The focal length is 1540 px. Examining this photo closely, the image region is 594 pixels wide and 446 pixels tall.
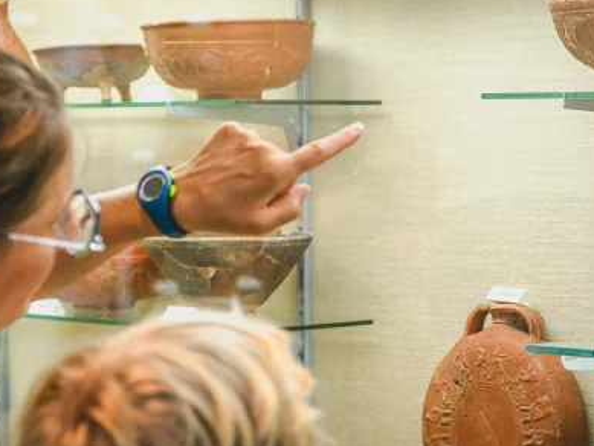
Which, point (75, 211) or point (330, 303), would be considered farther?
point (330, 303)

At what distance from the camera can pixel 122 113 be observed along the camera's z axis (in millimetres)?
3277

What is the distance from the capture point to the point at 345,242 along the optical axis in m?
3.07

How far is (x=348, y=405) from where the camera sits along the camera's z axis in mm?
3078

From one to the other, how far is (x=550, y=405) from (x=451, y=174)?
50 centimetres

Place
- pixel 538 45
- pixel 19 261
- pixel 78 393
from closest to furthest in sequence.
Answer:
pixel 78 393, pixel 19 261, pixel 538 45

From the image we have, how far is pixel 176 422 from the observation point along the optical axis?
112cm

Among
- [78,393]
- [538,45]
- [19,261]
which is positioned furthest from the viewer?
[538,45]

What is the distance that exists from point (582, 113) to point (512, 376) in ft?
1.55

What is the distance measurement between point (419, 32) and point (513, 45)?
0.22 m

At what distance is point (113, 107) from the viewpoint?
3.21m

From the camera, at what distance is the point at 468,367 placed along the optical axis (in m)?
2.73

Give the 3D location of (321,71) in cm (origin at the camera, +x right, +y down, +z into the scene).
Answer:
(5, -31, 310)

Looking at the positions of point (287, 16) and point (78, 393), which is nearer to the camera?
point (78, 393)

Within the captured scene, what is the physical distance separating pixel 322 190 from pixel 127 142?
1.59 ft

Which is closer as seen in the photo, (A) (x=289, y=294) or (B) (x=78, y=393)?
(B) (x=78, y=393)

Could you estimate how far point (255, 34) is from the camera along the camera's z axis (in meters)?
2.86

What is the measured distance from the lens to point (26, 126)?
137cm

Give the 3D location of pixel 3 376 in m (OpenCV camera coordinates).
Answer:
(-0.70, 0.36, 3.65)

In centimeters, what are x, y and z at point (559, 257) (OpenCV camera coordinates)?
(46, 6, 273)

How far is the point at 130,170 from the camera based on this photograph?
3.36m

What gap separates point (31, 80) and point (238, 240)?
1535mm

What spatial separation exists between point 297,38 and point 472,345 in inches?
26.3
